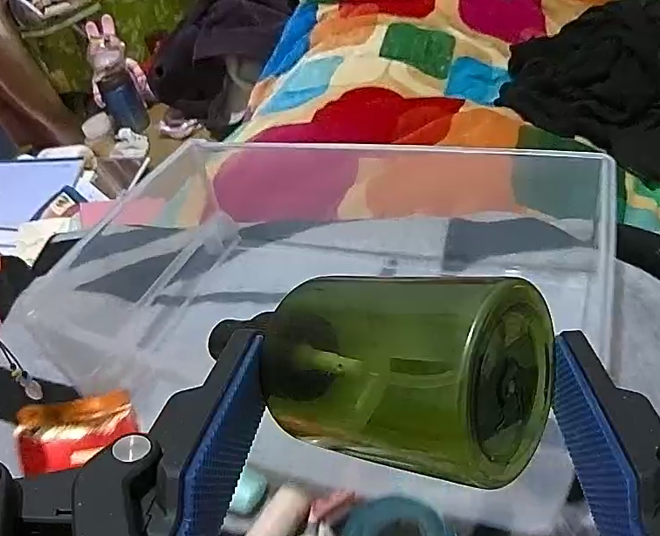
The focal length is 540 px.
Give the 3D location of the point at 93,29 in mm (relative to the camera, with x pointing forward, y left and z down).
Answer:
(1123, 589, -550)

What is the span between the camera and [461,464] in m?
0.093

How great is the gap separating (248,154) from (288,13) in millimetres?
882

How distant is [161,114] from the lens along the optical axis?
3.958 feet

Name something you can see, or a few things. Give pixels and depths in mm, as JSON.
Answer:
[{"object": "green bottle", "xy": [415, 379], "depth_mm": 96}]

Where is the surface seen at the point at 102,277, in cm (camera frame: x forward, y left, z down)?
(28.8, 13.0, 0.8)

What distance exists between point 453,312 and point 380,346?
0.016 m

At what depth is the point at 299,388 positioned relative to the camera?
113 mm

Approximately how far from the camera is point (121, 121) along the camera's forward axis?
3.734ft

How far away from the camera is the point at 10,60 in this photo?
1.595m

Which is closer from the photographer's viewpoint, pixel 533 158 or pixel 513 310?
pixel 513 310

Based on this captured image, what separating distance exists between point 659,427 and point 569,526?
13.2 cm

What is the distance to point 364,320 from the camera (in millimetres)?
109

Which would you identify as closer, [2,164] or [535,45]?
[535,45]

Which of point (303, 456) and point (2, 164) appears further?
point (2, 164)

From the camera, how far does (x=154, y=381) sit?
237 mm

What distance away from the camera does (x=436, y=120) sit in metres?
0.541

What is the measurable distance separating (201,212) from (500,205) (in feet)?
0.630
